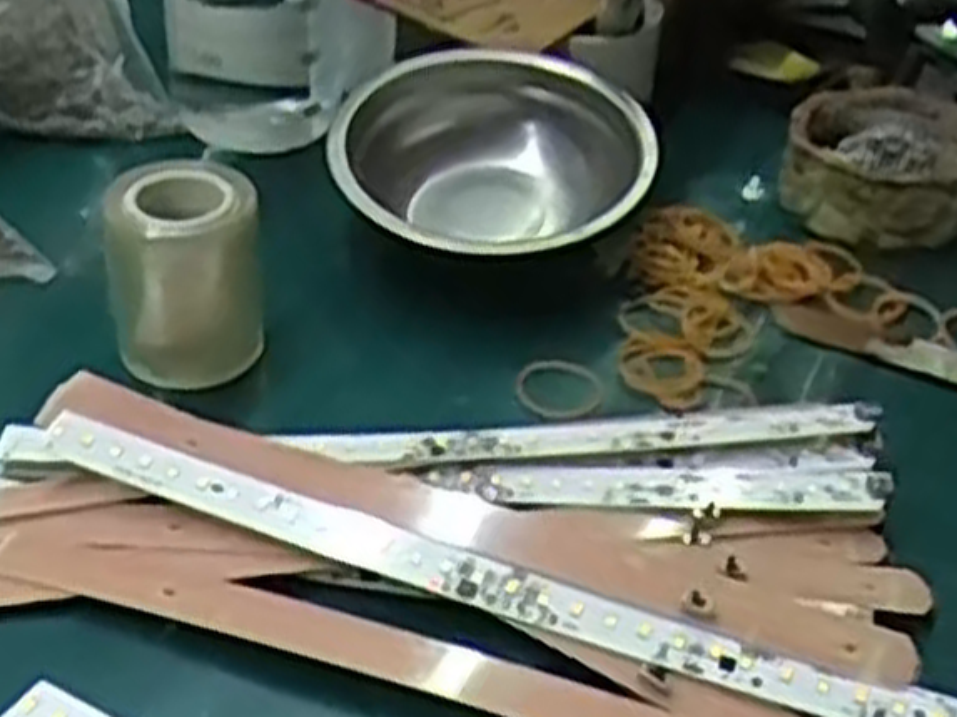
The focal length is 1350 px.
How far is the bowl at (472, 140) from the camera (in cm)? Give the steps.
Endpoints: (324, 149), (659, 149)
Physical span ≈ 13.6 cm
Apparent span = 659 - 324 = 335 px
Depth = focal length · physical span / apparent span = 1350 · 13.6 / 335 = 54.8 cm
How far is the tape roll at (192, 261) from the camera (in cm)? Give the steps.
Endpoints: (182, 159), (182, 390)
Physical span ≈ 8.0 cm
Apparent span = 390 - 159 = 231 px
Depth = focal length · physical span / apparent span = 1350 · 8.0 / 231 = 46.8 cm
